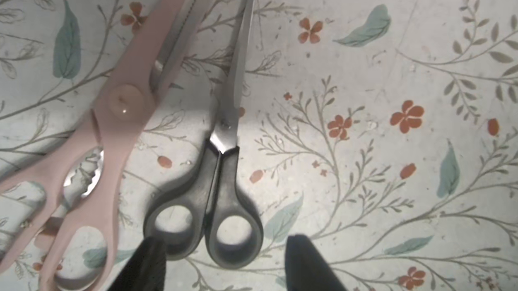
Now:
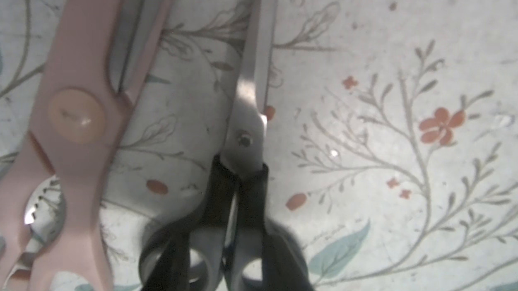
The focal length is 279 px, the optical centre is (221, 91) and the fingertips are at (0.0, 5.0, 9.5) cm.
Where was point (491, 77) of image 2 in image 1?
[362, 98]
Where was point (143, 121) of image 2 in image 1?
[163, 113]
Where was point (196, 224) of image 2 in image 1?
[187, 188]
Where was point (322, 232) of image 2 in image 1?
[273, 202]
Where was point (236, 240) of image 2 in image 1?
[215, 204]
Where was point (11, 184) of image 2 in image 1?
[65, 150]
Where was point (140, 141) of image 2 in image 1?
[158, 127]
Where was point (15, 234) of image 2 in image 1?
[55, 193]
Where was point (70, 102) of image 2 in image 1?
[125, 92]
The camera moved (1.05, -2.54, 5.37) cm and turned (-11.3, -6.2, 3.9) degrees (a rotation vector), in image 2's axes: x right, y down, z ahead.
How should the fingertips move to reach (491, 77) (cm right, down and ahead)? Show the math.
In image 1: (362, 98)
Lens distortion: small
With the camera's turn undone = (362, 98) rotated by (11.3, 6.2, -3.9) degrees = (404, 30)
Parallax in x = 404 - 491 = -87 px
Pixels from centre = 404 - 221 = 183 px
Depth = (focal length * move right - pixels from centre * move ahead) / parallax = (279 * 1.05 - 183 * 5.37) / (-87) = (292.95 - 982.71) / (-87) = -689.76 / (-87) = 7.9 cm
Right of the camera = (x - centre x) * depth / focal length = (491 - 221) * 7.9 / 279 = 7.6 cm
Down from the camera = (y - centre y) * depth / focal length = (77 - 91) * 7.9 / 279 = -0.4 cm
Offset = (right, down, depth) - fingertips = (7.6, -0.4, 7.9) - (0.0, 5.0, 9.5) = (7.6, -5.4, -1.6) cm
Would closing now pinch that exact spot? no
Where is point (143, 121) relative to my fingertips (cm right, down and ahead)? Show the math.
In image 1: (163, 113)
Lens distortion: small
With the camera's turn undone = (163, 113) rotated by (11.3, 6.2, -3.9) degrees = (194, 61)
Parallax in y = 61 - 121 = -60 px
Pixels from centre = 61 - 91 = -30 px
Depth = (focal length * move down - pixels from centre * move ahead) / parallax = (279 * (-2.54) - (-30) * 5.37) / (-60) = (-708.66 - (-161.1)) / (-60) = -547.56 / (-60) = 9.1 cm
Right of the camera = (x - centre x) * depth / focal length = (143 - 221) * 9.1 / 279 = -2.5 cm
Down from the camera = (y - centre y) * depth / focal length = (121 - 91) * 9.1 / 279 = 1.0 cm
Offset = (right, down, depth) - fingertips = (-2.5, 1.0, 9.1) - (0.0, 5.0, 9.5) = (-2.5, -4.0, -0.4) cm
Would closing now pinch that exact spot? no
